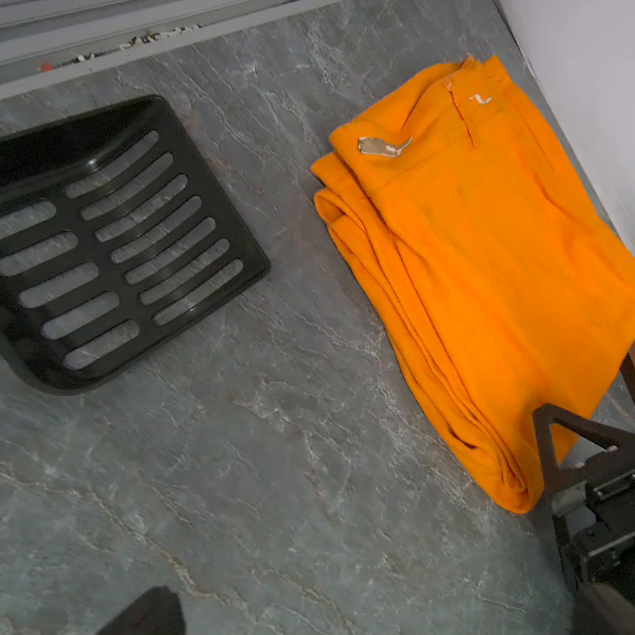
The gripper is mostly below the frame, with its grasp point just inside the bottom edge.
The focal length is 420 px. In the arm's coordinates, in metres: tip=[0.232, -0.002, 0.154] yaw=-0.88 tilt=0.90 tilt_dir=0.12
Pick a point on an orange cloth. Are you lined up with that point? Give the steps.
Orange cloth: pixel (509, 292)
Going straight down, the gripper lands at: (206, 539)
Offset right in the picture ≈ 0.212 m
Offset up in the picture ≈ 0.164 m
Picture right, in the arm's axes = (cos(yaw), sin(yaw)) = (cos(-0.88), sin(-0.88)) = (0.637, -0.771)
Picture up, in the arm's axes = (-sin(yaw), cos(yaw)) = (0.771, 0.637)
Move = offset right · picture right + offset up · picture up = 0.212 · (0.637, -0.771) + 0.164 · (0.771, 0.637) = (0.261, -0.059) m
Goal = tip + move = (0.232, -0.002) + (0.261, -0.059) = (0.493, -0.061) m
Length of the move = √(0.261² + (-0.059)²) = 0.268 m
Lined up (within 0.02 m)? 0.268 ≥ 0.02, so no
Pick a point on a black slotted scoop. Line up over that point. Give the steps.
Black slotted scoop: pixel (79, 229)
Going straight down, the gripper lands at: (206, 539)
Offset right in the picture ≈ -0.071 m
Offset up in the picture ≈ 0.137 m
Picture right, in the arm's axes = (cos(yaw), sin(yaw)) = (cos(-0.88), sin(-0.88)) = (0.637, -0.771)
Picture up, in the arm's axes = (-sin(yaw), cos(yaw)) = (0.771, 0.637)
Move = offset right · picture right + offset up · picture up = -0.071 · (0.637, -0.771) + 0.137 · (0.771, 0.637) = (0.060, 0.142) m
Goal = tip + move = (0.232, -0.002) + (0.060, 0.142) = (0.292, 0.140) m
Length of the move = √(0.060² + 0.142²) = 0.154 m
Lined up to begin with (within 0.02 m)? 0.154 ≥ 0.02, so no
